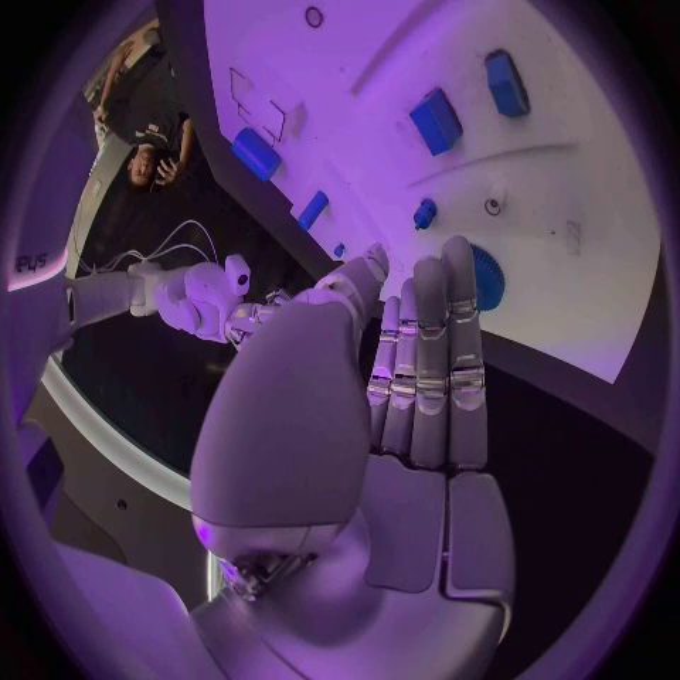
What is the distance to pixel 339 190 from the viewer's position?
17.6cm

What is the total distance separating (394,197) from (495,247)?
0.283 feet

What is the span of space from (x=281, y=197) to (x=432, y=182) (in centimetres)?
29.4

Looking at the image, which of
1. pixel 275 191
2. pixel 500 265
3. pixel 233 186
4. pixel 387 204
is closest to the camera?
pixel 500 265

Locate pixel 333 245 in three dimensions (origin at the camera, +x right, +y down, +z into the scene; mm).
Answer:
(-13, -120, 288)

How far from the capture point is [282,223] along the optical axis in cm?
41.8

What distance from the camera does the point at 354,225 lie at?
8.20 inches

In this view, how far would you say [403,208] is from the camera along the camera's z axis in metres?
0.146

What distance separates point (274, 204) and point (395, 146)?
344mm

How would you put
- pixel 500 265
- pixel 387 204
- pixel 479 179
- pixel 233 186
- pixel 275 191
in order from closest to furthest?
pixel 479 179
pixel 500 265
pixel 387 204
pixel 275 191
pixel 233 186

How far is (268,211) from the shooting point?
416mm

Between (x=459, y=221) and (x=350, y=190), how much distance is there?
10.7 cm

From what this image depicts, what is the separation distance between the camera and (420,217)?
0.119 m

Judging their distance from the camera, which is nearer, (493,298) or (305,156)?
(493,298)

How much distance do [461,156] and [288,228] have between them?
424 millimetres

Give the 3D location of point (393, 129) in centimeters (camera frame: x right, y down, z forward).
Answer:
(3.1, -10.4, 8.8)

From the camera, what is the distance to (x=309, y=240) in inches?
15.56

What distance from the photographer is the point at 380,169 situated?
126 millimetres

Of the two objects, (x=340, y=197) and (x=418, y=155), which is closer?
(x=418, y=155)

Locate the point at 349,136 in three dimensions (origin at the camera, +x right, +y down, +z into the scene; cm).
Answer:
(0.5, -12.7, 11.7)

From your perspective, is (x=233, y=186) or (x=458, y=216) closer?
(x=458, y=216)

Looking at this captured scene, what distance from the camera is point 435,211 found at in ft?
0.397

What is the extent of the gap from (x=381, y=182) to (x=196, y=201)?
51.07 inches
